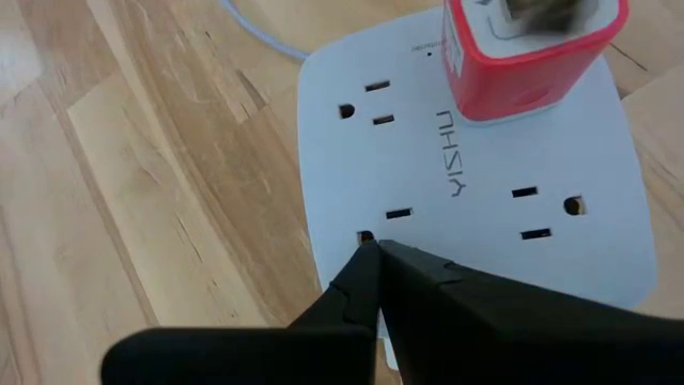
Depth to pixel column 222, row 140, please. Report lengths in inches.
The depth is 7.5 inches.
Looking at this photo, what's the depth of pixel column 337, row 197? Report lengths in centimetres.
Approximately 12.3 centimetres.
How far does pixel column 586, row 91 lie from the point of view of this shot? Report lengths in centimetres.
Approximately 11.0 centimetres.
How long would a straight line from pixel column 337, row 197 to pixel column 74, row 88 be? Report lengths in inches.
About 8.1 inches, straight-line.
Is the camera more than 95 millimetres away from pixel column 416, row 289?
no
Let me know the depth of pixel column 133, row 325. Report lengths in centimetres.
Somewhere near 18.7 centimetres.
